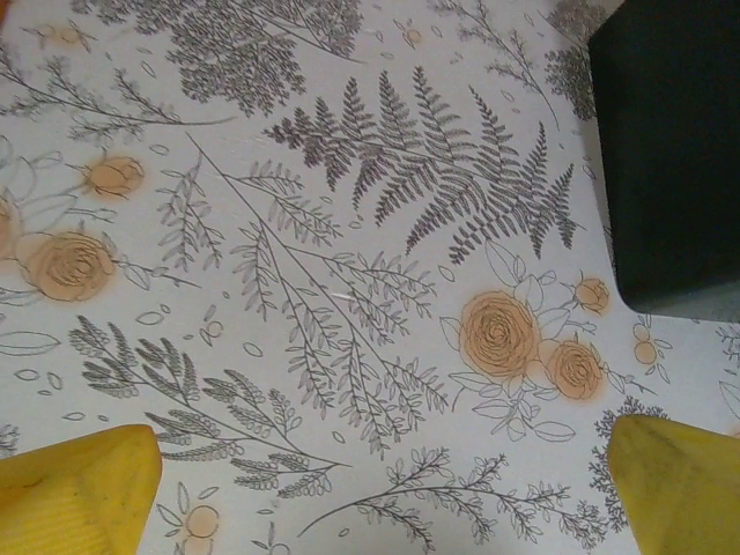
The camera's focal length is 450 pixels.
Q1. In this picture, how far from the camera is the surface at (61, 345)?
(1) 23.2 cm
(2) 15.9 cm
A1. 2

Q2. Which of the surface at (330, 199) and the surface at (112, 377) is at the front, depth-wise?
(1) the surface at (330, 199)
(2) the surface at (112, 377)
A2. 2

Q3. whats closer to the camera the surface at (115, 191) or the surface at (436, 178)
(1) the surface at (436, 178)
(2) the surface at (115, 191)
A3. 2

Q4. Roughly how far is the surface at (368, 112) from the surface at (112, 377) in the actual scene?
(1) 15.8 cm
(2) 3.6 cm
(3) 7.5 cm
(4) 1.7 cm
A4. 1

